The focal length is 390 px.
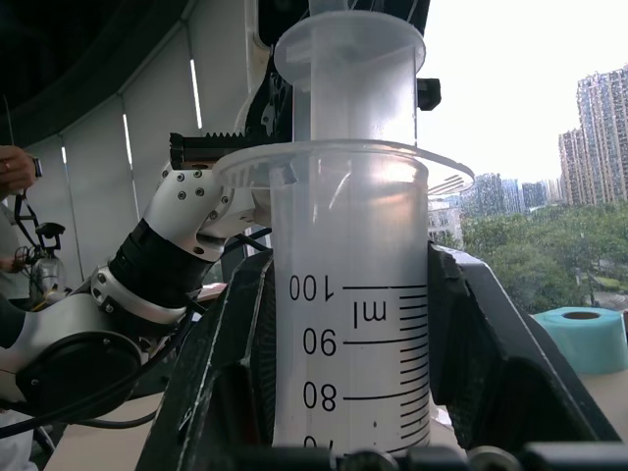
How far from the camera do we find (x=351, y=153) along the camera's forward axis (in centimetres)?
7.6

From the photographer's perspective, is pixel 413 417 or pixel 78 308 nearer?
pixel 413 417

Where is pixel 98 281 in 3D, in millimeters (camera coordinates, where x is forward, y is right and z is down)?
(240, -131, 29)

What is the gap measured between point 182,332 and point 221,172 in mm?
210

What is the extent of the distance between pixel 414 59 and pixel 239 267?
0.204ft

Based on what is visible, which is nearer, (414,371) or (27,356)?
(414,371)

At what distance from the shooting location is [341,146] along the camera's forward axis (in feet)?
0.246

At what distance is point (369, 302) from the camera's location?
75 millimetres

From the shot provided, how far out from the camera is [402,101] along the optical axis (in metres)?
0.088

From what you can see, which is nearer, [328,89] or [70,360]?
[328,89]

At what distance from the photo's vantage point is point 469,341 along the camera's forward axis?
67 mm

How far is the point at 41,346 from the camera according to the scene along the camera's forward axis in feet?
0.712

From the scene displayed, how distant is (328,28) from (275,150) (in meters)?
0.031

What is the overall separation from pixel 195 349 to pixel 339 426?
0.033 m

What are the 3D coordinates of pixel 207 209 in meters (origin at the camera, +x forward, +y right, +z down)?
(0.230, -0.060, -0.015)

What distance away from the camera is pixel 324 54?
8.6 centimetres

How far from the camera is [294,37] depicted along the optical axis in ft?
0.295

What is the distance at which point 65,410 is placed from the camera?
0.226 m

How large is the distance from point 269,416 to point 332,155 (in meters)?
0.052

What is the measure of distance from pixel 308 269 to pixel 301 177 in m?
0.019

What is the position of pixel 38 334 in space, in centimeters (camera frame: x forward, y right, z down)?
(22.0, -15.5, 5.7)
